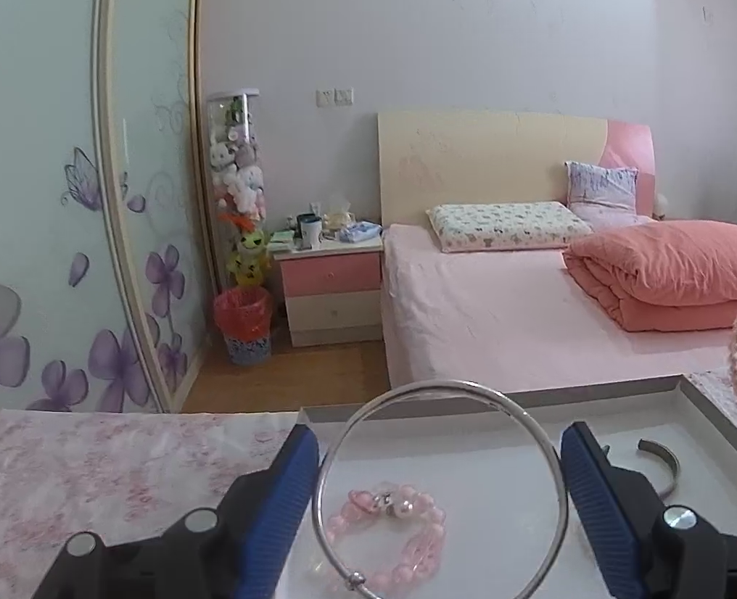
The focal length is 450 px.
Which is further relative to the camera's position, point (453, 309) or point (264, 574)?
point (453, 309)

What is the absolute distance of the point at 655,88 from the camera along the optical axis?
190.0cm

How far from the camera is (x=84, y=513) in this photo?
26.2 centimetres

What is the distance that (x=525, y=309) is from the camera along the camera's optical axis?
48.47 inches

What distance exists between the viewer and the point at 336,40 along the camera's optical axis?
185.6cm

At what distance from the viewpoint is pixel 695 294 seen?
95.5cm

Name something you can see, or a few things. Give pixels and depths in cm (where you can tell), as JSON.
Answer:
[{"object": "pink floral cloth", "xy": [81, 502], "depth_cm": 27.2}, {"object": "pink bed", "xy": [516, 313], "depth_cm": 121.3}, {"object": "large plain silver bangle", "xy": [549, 465]}, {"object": "grey open metal cuff", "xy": [665, 465], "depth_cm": 25.6}, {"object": "pale pink glass-bead bracelet", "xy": [404, 527]}]

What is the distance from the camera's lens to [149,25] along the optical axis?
1.343 metres

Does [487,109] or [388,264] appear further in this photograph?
[487,109]

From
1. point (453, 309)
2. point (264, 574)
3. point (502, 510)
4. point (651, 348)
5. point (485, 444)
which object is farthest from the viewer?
point (453, 309)

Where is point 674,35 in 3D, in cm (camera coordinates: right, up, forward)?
(165.6, 157.5, 176.8)

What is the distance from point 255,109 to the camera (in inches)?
75.72

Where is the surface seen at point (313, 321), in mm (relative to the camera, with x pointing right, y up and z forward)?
(-246, -97, 1983)

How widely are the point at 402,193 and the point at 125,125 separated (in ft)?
4.154

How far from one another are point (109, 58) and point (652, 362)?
5.880ft

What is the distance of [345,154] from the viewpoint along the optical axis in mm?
2063

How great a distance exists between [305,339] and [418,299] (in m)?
0.820

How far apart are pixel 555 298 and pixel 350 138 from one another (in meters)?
1.263
